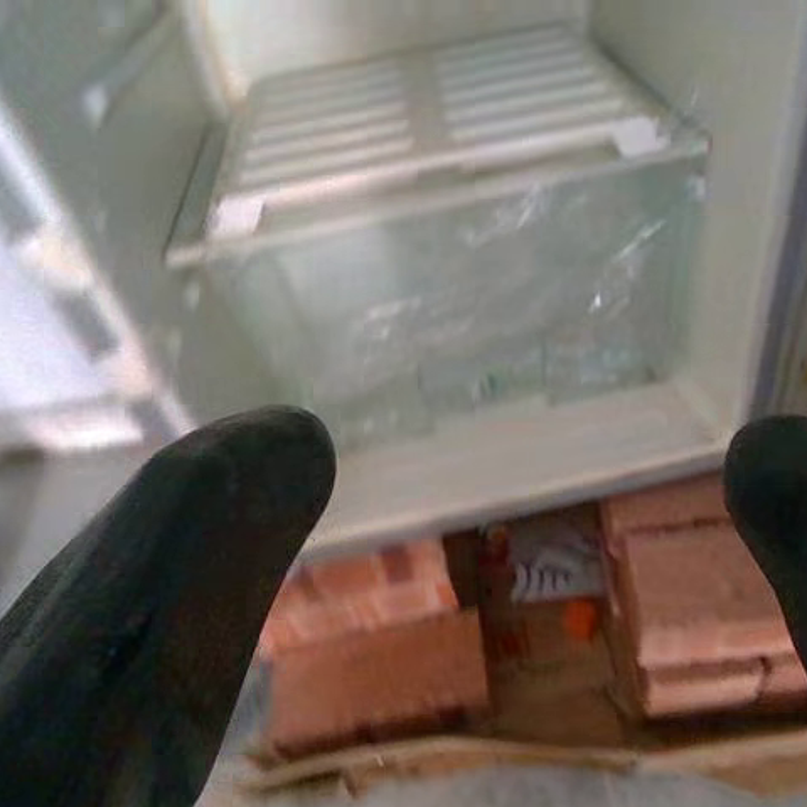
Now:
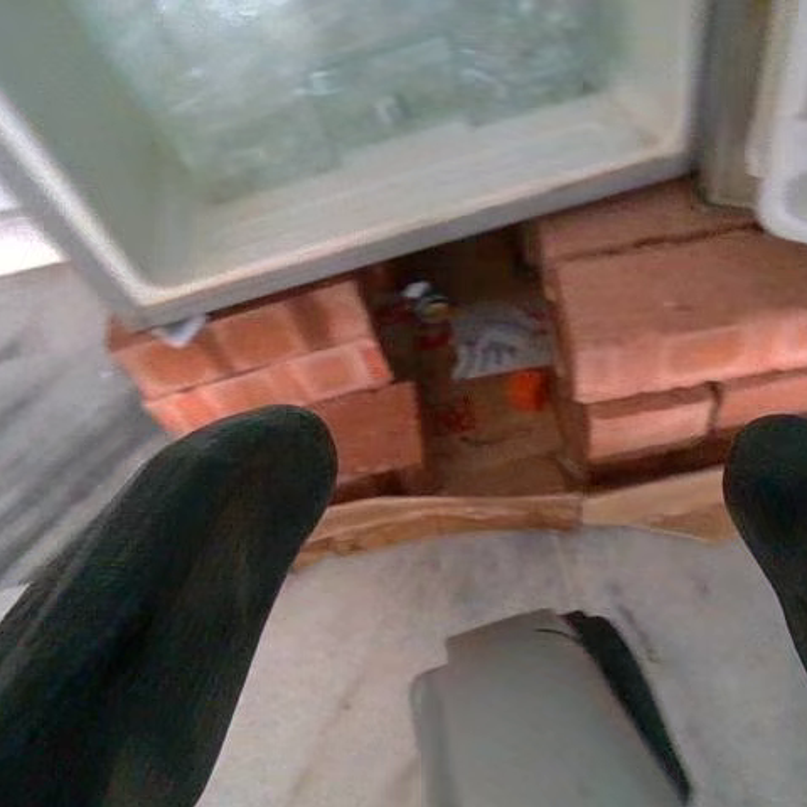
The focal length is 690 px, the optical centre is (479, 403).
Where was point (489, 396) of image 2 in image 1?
[545, 621]
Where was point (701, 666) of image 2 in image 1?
out of view
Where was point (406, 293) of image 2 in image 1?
hidden
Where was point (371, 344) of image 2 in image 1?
[445, 578]
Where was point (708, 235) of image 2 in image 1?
hidden
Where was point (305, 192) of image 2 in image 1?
[404, 456]
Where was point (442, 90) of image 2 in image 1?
[528, 376]
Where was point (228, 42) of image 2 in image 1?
[357, 343]
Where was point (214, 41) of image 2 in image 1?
[347, 342]
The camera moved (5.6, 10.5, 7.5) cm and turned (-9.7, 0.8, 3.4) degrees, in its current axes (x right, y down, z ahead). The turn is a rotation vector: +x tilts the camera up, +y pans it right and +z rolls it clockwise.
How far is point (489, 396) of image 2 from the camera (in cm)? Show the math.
In image 1: (545, 621)
Lens distortion: small
Without the rotation = (545, 621) rotated by (9.7, -0.8, -3.4) degrees = (542, 494)
Shift in y = 494 - 396 = 98 px
Pixels from centre = 494 - 403 = 91 px
Depth = (focal length * move down - pixels from centre * move ahead) / shift = (690 * 10.5 - 91 * 7.5) / 98 = (7245 - 682.5) / 98 = 6562.5 / 98 = 67.0 cm
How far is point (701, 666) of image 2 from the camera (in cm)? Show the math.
In image 1: out of view, so can't triangulate
Estimated depth: about 49.4 cm
